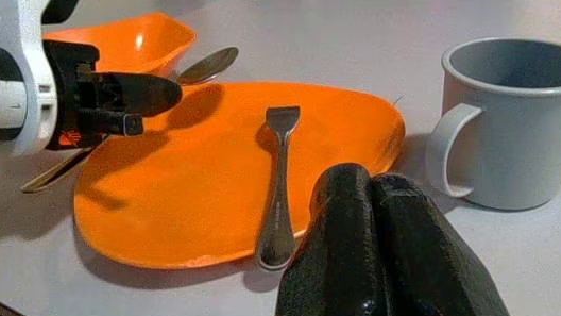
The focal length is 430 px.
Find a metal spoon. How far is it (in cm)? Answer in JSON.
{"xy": [204, 70], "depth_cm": 35.4}
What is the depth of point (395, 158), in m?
0.284
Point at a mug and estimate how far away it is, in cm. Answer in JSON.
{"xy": [499, 146], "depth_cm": 22.9}
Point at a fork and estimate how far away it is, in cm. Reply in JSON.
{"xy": [275, 249], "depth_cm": 21.8}
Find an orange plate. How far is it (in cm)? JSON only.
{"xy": [173, 196], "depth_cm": 27.7}
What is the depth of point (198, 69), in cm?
35.8
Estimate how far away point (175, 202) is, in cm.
27.2
